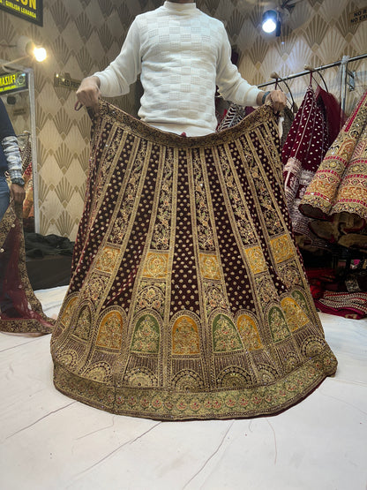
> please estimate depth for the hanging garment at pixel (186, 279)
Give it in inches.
about 71.4 in
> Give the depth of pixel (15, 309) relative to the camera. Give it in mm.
about 2475 mm
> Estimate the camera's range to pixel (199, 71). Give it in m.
about 2.031 m
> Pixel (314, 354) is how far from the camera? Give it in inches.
about 75.1 in
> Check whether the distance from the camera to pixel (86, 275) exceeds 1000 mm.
yes
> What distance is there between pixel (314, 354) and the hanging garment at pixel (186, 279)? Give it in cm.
about 55.6 cm
